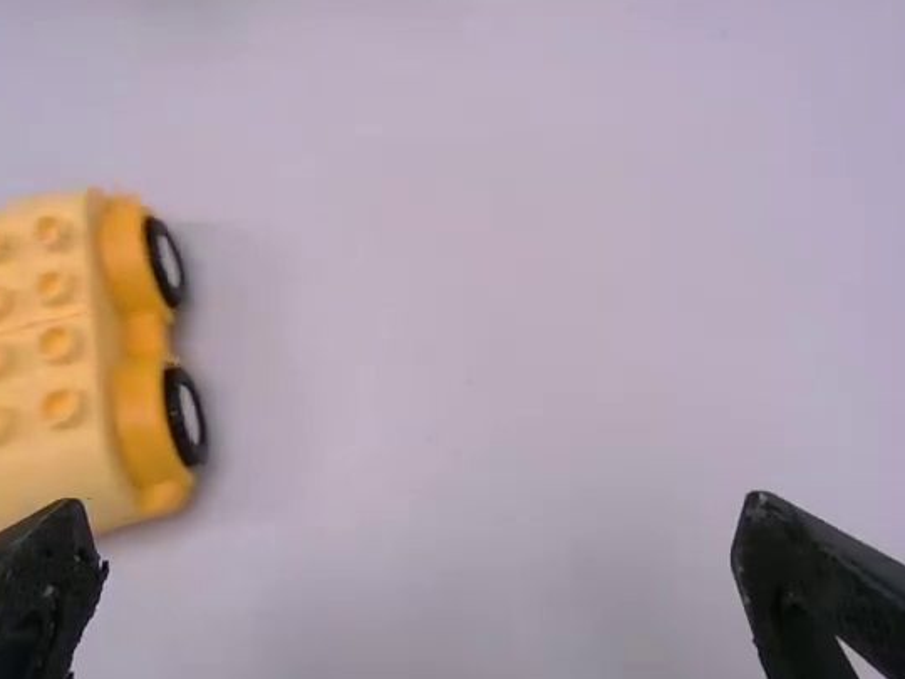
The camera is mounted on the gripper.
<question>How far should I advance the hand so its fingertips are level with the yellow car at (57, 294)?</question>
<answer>7cm.</answer>
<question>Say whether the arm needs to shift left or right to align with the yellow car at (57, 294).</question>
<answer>Left.</answer>
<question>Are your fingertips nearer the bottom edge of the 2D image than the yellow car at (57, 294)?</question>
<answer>Yes.</answer>
